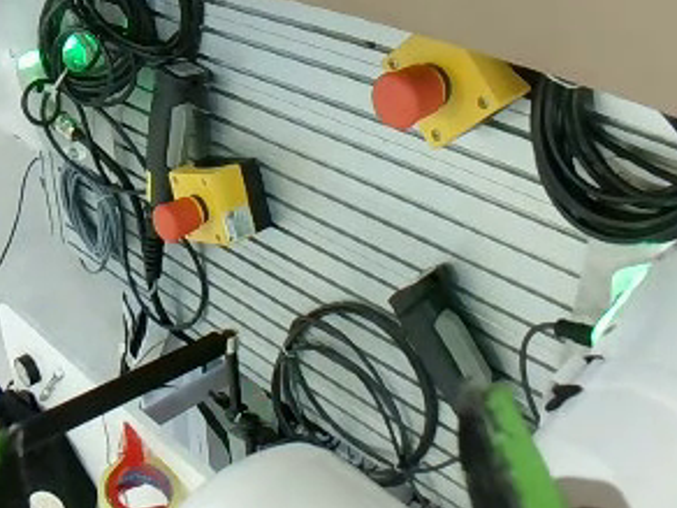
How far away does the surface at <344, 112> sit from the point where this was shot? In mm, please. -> 706 millimeters
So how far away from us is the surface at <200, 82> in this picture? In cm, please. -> 79.8 centimeters
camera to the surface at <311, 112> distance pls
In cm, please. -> 73.3 centimeters
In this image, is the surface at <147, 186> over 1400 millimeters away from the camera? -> no
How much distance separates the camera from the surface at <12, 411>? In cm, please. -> 122.0 centimeters
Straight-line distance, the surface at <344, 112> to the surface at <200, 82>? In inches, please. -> 6.8 inches
